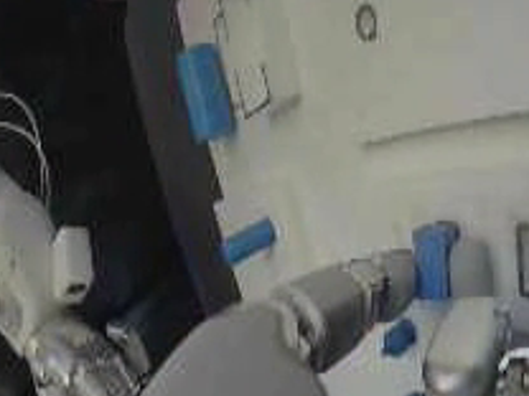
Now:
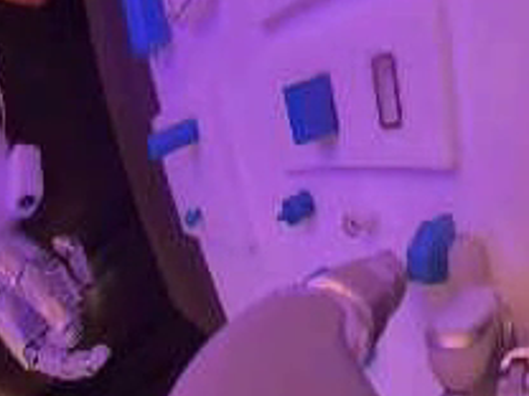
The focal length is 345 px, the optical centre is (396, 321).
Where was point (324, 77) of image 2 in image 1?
[451, 226]
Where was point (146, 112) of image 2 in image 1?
[207, 198]
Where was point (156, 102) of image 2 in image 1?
[216, 185]
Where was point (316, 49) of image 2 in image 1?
[440, 191]
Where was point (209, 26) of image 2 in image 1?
[289, 127]
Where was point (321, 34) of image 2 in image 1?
[449, 176]
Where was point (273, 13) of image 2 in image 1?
[383, 139]
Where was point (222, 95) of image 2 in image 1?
[306, 204]
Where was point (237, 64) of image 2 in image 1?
[327, 177]
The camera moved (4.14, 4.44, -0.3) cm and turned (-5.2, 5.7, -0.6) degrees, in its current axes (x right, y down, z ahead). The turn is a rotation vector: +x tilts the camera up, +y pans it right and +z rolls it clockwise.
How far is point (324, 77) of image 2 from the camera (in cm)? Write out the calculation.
In image 1: (451, 226)
Lens distortion: too large to triangulate
Estimated depth ~ 13.4 cm
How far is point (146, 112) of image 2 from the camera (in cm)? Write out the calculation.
In image 1: (207, 198)
Lens distortion: too large to triangulate
Estimated depth ~ 29.9 cm
